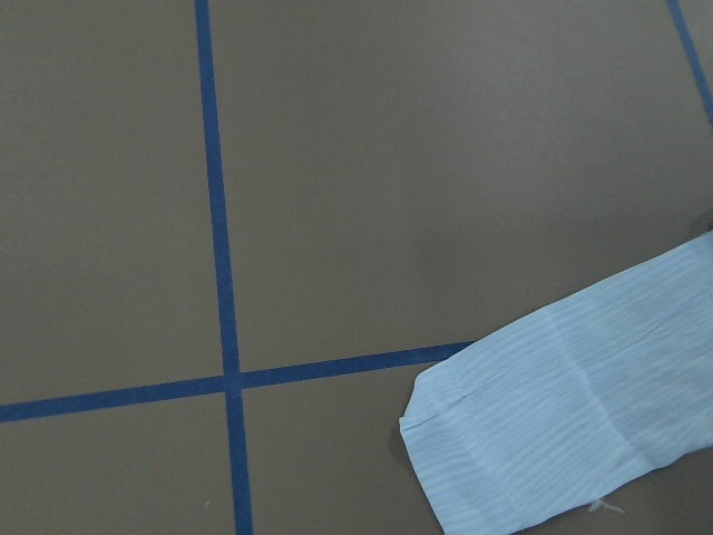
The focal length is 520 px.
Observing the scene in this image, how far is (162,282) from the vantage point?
33.3cm

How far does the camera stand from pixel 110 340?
32.0 centimetres

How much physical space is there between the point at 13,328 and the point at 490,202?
0.32 meters

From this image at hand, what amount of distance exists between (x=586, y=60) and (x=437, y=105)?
137mm

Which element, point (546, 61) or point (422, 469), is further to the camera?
point (546, 61)

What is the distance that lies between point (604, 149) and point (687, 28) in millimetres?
154

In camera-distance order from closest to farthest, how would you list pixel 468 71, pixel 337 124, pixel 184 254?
pixel 184 254, pixel 337 124, pixel 468 71

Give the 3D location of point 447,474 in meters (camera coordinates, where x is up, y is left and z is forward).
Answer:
(-0.128, -0.057, 0.325)

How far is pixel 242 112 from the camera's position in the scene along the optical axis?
370mm

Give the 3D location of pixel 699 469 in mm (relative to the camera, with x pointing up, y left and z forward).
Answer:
(-136, -233, 351)

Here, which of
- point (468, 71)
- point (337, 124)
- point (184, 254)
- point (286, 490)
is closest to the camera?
point (286, 490)

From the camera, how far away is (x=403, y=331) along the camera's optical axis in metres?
0.35

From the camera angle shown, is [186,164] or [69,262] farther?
[186,164]

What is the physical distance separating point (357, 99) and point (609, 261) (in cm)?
22.1

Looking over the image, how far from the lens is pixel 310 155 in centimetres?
36.9

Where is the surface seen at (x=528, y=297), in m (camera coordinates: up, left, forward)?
(-0.019, -0.121, 0.365)

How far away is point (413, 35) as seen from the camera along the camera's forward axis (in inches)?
15.97

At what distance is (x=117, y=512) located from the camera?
0.30 metres

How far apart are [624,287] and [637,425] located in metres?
0.10

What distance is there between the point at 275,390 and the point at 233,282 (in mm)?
75

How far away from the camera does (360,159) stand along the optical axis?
373mm

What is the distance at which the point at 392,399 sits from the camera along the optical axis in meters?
0.34

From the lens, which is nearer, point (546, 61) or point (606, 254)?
point (606, 254)
